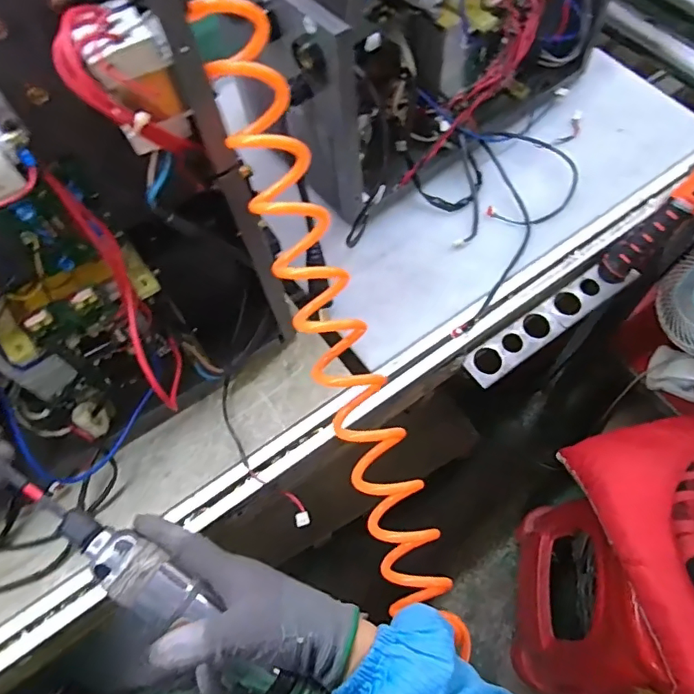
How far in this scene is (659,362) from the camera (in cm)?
99.7

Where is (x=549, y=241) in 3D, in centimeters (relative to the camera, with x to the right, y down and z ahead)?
(29.1, -14.9, 73.5)

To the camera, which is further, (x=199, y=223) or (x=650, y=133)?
(x=650, y=133)

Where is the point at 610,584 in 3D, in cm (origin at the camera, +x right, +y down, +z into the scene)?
(39.0, 35.2, 72.6)

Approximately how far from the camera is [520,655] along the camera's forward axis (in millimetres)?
1020

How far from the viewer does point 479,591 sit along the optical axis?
114.7cm

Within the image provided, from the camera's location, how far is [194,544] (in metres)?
0.367

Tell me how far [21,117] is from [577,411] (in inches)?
49.33

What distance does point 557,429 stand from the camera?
1.285m

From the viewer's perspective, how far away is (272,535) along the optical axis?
1218 mm

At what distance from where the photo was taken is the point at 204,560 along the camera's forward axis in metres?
0.362

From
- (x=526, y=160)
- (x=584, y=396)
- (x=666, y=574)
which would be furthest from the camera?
(x=584, y=396)

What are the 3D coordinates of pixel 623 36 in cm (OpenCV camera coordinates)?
(50.7, -56.6, 95.5)

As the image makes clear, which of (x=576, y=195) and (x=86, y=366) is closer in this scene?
(x=86, y=366)

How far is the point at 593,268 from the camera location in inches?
29.06

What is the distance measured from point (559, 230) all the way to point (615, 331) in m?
0.438

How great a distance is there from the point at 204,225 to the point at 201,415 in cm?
23.1

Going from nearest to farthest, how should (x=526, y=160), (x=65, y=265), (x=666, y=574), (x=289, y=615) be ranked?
(x=289, y=615)
(x=65, y=265)
(x=666, y=574)
(x=526, y=160)

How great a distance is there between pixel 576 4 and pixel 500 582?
1.106 meters

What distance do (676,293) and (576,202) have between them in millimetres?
287

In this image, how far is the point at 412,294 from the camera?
28.50 inches

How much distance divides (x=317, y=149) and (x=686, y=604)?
75.1 centimetres

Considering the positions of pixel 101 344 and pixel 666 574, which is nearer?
pixel 101 344
